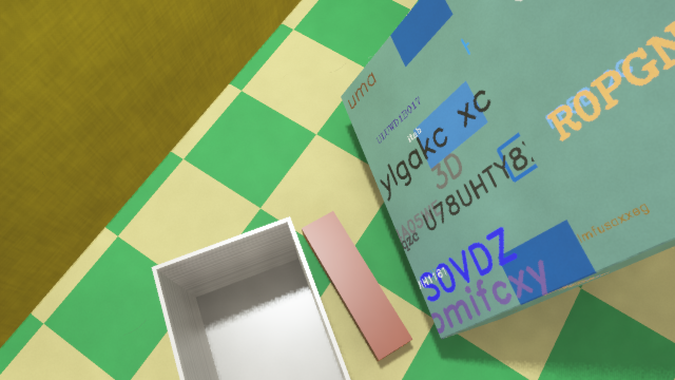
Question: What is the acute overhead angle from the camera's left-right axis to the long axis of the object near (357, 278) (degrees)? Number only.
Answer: 60

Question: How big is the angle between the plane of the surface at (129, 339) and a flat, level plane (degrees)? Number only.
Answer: 0

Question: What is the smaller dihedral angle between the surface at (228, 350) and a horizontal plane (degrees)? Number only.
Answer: 0

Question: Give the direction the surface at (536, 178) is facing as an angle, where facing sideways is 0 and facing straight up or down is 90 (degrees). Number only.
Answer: 32

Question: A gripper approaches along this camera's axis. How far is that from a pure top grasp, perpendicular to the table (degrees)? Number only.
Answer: 22

